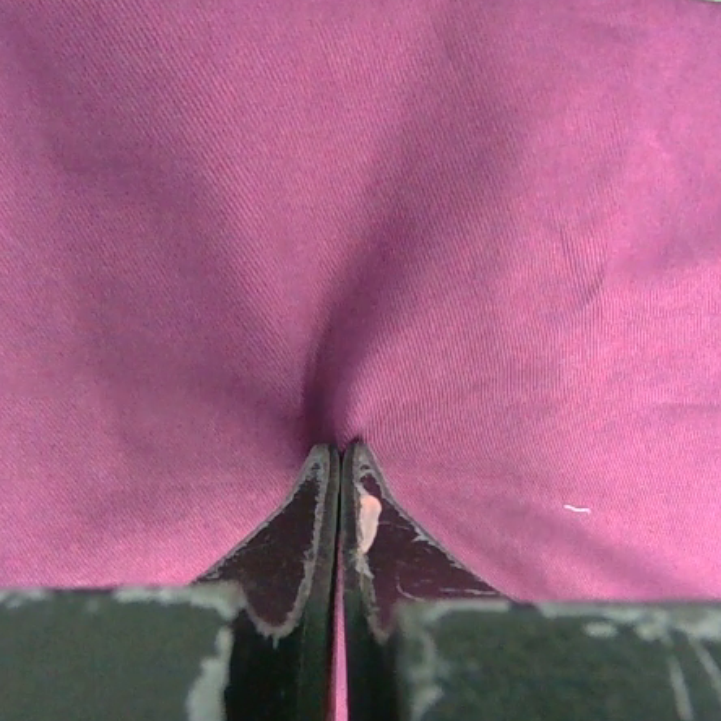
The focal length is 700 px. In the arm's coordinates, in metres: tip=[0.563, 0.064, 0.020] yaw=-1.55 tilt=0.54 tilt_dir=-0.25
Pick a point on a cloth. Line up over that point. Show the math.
Cloth: at (578, 239)
Spot straight below the gripper: (338, 450)
Error right in the picture ~ 0.049 m
Error up in the picture ~ 0.044 m
Picture right, in the arm's axes = (cos(yaw), sin(yaw)) = (cos(-1.55), sin(-1.55)) = (0.021, -1.000)
Picture up, in the arm's axes = (-sin(yaw), cos(yaw)) = (1.000, 0.021)
Move = error right * picture right + error up * picture up = 0.049 * (0.021, -1.000) + 0.044 * (1.000, 0.021) = (0.045, -0.048) m
Target = tip + move = (0.563, 0.064) + (0.045, -0.048) = (0.608, 0.016) m
Distance to move = sqrt(0.045**2 + (-0.048)**2) = 0.066 m
Lined up before the move (within 0.02 m)? 0.066 >= 0.02, so no
